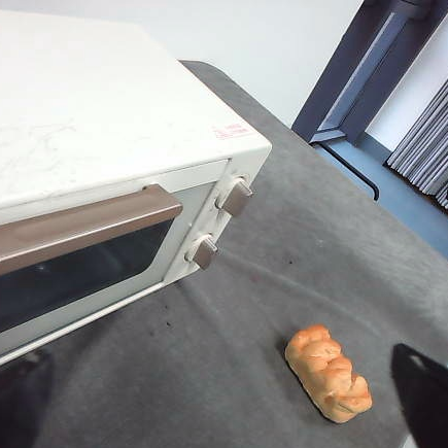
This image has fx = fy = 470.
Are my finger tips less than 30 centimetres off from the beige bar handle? yes
